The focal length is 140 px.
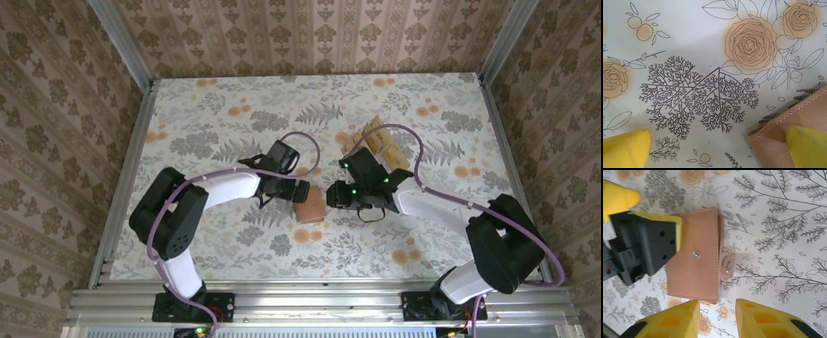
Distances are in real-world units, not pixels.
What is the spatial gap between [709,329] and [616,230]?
151 millimetres

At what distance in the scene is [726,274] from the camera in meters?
0.15

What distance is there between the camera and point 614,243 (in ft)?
0.36

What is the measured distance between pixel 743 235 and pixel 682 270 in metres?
0.08

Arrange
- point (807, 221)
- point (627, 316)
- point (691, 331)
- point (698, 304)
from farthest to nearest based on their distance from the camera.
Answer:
point (627, 316), point (807, 221), point (698, 304), point (691, 331)

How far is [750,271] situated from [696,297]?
2.71 inches

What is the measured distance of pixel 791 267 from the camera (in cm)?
12.6

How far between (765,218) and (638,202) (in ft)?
0.65

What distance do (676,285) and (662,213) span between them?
10.3cm

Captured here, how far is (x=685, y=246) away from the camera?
162 mm

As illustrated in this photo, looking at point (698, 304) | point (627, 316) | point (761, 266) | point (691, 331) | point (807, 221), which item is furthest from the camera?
point (627, 316)

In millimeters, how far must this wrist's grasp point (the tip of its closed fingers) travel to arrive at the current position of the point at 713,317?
89

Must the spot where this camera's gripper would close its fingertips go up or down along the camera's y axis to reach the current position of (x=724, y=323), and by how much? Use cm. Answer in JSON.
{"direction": "down", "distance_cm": 4.8}

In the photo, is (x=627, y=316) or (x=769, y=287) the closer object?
(x=769, y=287)

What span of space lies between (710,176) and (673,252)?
3.78 inches

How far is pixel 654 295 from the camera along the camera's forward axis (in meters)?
0.22

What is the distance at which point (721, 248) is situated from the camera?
0.15 meters

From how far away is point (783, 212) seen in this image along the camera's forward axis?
126mm

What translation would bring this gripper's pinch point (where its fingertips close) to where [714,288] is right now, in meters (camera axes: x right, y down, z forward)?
(-0.002, 0.001, 0.053)

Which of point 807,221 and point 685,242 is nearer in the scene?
point 807,221

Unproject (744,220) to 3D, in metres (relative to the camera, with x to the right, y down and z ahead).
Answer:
(0.029, -0.034, 0.143)

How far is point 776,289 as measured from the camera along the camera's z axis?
134 millimetres

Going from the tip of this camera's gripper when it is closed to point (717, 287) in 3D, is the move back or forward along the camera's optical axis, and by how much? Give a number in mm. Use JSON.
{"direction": "forward", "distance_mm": 52}

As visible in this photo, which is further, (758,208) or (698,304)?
(758,208)

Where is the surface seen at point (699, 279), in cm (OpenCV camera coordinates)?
(-1.9, 2.9, 15.6)

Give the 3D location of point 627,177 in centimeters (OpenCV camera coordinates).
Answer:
(-14.7, -12.7, 22.4)

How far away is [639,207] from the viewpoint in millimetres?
218
